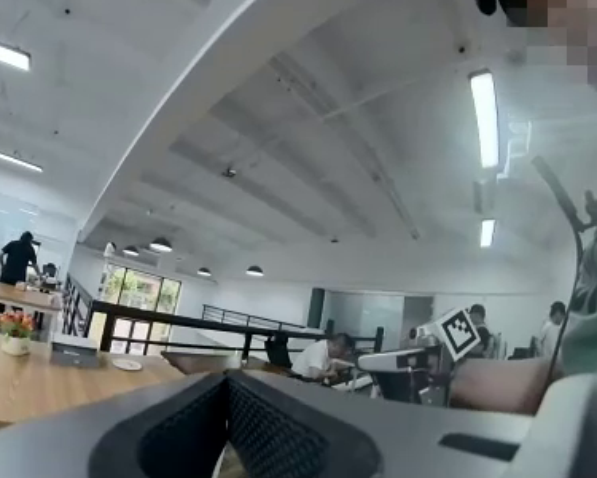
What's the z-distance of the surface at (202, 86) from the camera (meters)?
1.004 m
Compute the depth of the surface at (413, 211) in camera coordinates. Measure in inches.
194.2 in
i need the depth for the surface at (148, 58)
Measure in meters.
2.082 m
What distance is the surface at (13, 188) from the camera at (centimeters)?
283.4 cm
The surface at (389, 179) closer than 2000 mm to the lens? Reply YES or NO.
NO
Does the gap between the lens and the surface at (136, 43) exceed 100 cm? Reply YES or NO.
YES
